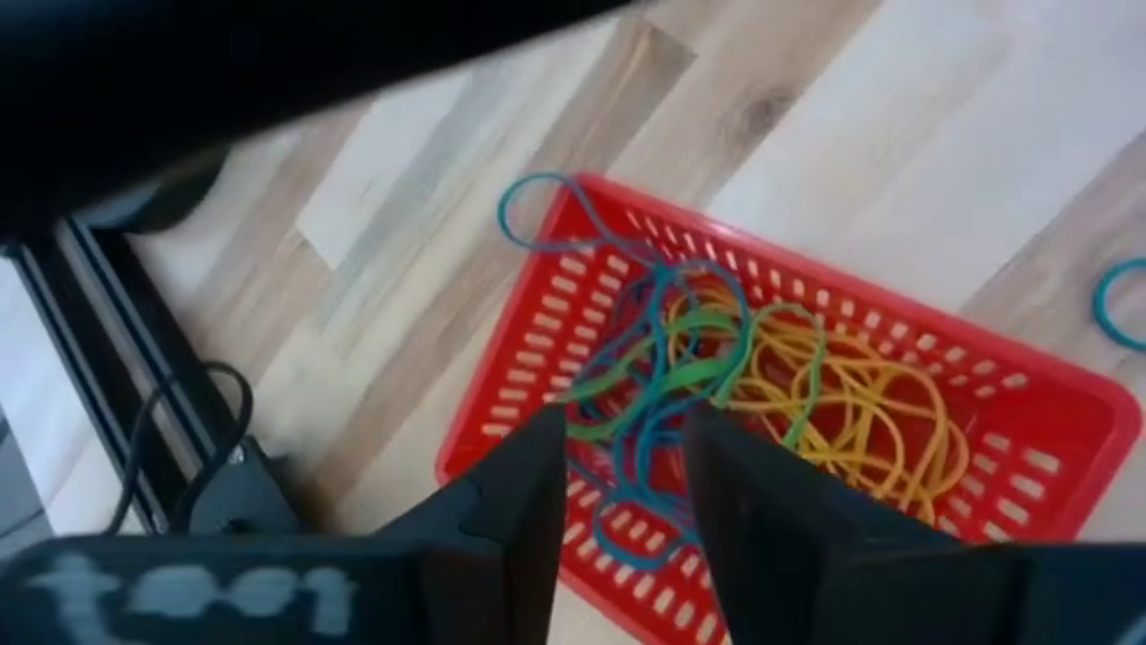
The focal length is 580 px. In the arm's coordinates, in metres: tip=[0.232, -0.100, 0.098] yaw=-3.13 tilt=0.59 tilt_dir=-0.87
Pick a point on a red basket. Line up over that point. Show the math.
Red basket: at (1051, 432)
Going straight down, the gripper lands at: (725, 408)
Gap right in the picture ≈ 0.087 m
Gap up in the picture ≈ -0.004 m
Picture right, in the arm's axes = (cos(yaw), sin(yaw)) = (cos(-3.13), sin(-3.13)) = (-1.000, -0.012)
Picture up, in the arm's axes = (-sin(yaw), cos(yaw)) = (0.012, -1.000)
Move = gap right × picture right + gap up × picture up = 0.087 × (-1.000, -0.012) + (-0.004) × (0.012, -1.000) = (-0.087, 0.003) m
New position = tip + move = (0.232, -0.100) + (-0.087, 0.003) = (0.145, -0.097) m
Distance to move = √((-0.087)² + 0.003²) = 0.087 m
Already lined up (within 0.02 m)? 0.087 ≥ 0.02, so no
